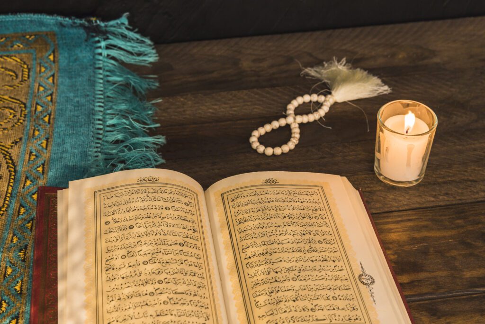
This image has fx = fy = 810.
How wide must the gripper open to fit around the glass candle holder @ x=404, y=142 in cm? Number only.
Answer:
4.8
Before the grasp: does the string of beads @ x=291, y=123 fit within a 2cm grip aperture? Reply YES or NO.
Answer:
NO
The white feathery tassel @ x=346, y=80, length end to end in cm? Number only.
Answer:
9.0
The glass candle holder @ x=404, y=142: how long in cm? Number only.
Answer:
7.5
